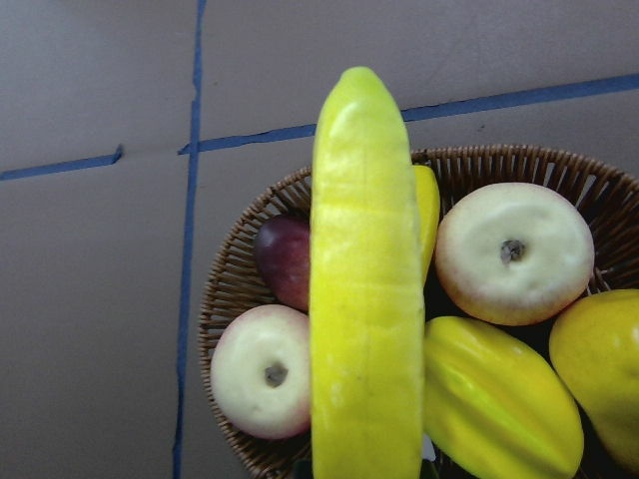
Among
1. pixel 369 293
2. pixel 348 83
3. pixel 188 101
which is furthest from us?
pixel 188 101

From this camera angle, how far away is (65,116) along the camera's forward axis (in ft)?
1.591

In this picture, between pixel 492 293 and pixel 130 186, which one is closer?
pixel 492 293

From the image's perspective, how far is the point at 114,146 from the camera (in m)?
0.451

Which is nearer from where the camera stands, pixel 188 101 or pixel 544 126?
pixel 544 126

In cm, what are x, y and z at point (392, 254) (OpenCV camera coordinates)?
(2.2, 0.5, 13.8)

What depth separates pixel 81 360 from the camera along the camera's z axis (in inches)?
16.76

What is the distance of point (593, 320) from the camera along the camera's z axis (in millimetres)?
215

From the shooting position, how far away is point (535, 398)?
0.213m

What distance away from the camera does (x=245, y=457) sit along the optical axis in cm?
30.2

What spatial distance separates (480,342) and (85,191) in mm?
403

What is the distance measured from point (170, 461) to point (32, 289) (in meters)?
0.231

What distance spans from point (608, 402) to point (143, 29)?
1.605 ft

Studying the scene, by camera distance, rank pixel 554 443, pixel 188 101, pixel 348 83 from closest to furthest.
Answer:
1. pixel 348 83
2. pixel 554 443
3. pixel 188 101

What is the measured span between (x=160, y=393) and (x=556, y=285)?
0.317 metres

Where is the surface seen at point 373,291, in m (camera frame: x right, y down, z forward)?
(0.016, 0.016, 0.135)

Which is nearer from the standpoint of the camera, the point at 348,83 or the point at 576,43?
the point at 348,83

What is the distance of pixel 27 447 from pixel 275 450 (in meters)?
0.283

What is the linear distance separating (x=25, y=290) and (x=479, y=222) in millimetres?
450

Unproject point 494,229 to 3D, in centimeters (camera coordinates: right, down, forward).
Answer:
(8.7, -0.5, 23.1)

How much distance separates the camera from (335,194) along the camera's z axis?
14.5cm

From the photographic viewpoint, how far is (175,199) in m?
0.413

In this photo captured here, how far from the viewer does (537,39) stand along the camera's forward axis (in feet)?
1.040
